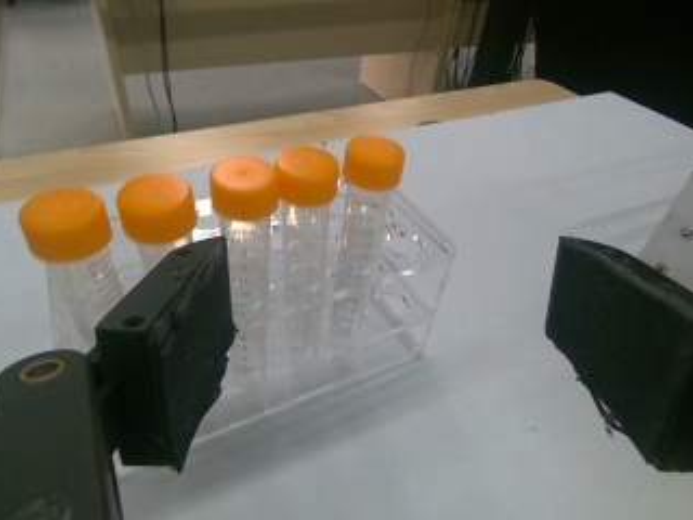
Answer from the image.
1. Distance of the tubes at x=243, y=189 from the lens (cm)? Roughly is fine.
roughly 14cm
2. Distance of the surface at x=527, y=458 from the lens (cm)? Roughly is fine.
roughly 21cm
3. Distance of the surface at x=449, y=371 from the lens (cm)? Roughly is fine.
roughly 24cm
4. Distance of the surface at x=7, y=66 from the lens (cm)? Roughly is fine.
roughly 215cm
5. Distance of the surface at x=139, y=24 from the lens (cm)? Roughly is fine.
roughly 127cm
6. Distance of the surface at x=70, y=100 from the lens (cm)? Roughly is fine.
roughly 193cm
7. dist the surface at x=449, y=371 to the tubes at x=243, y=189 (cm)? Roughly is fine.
roughly 16cm
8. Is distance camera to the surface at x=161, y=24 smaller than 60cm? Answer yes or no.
no
